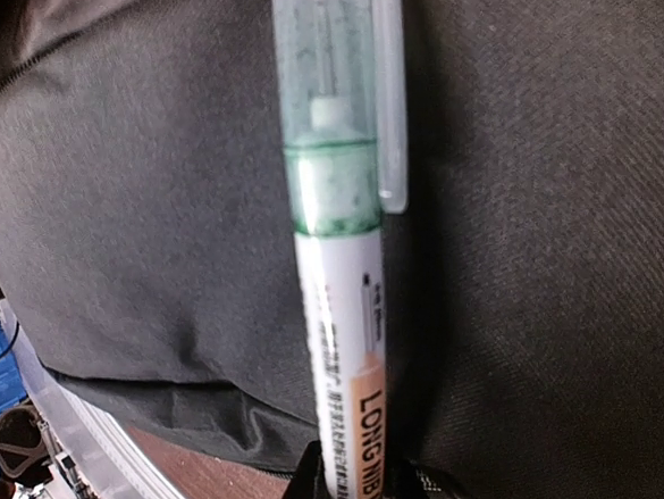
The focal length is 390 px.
- Does the gap between the lens and the surface at (127, 463) exceed 77 centimetres? Return a boolean.
- false
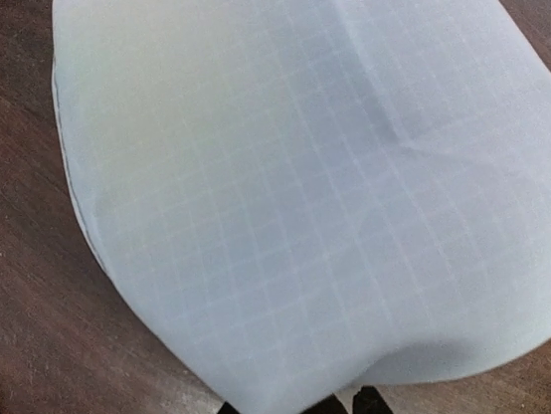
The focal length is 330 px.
- Does the gap between the lens and the surface at (375, 231) exceed 8 centimetres? Return a boolean.
- true
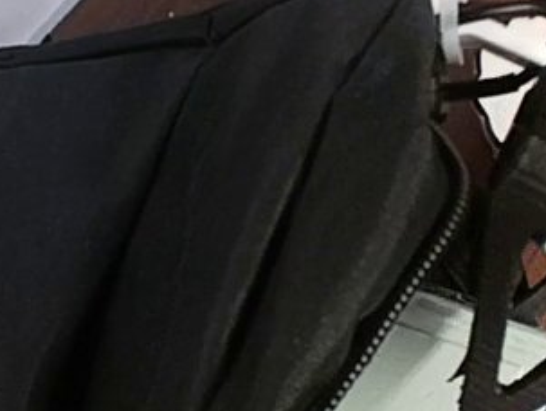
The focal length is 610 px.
- Does the gap between the lens and the surface at (464, 148) exceed 81 centimetres? Return a boolean.
- false
